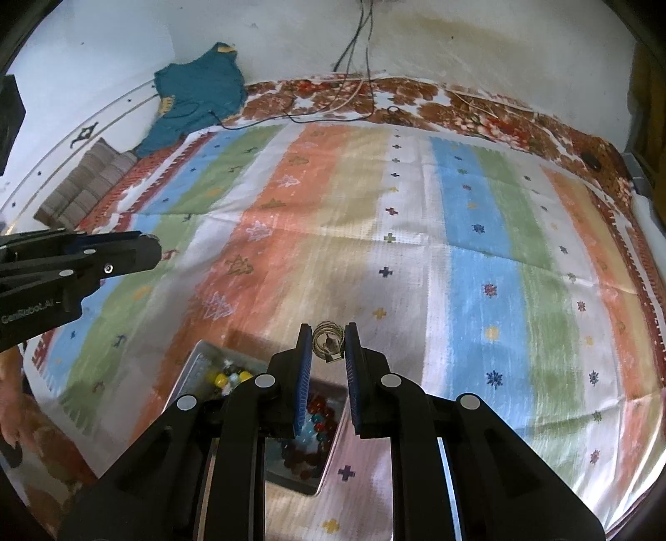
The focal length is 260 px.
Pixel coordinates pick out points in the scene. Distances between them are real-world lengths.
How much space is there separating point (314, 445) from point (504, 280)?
304 mm

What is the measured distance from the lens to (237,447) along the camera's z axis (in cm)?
4.7

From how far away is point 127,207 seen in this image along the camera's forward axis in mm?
464

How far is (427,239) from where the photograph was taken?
33.6cm

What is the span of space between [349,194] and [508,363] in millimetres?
340

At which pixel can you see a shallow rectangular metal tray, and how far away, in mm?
[195, 366], 193 mm

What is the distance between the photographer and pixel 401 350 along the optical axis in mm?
251

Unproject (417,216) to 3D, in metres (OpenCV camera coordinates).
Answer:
(0.130, -0.085, 0.368)

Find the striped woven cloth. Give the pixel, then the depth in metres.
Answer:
(470, 257), 0.313 metres

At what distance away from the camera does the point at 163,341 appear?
25.7cm

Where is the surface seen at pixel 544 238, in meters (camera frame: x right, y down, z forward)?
(0.372, -0.059, 0.333)

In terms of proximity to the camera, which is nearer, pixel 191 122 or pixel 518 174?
pixel 518 174

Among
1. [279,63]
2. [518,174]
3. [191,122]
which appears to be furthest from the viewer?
[279,63]

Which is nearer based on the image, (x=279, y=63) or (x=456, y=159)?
(x=456, y=159)

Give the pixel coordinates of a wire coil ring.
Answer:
(328, 343)

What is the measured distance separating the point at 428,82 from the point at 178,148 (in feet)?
2.86

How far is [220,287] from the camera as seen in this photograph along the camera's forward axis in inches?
12.10

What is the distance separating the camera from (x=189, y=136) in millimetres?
656

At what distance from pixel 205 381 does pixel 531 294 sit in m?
0.41

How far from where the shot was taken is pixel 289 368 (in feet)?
0.27
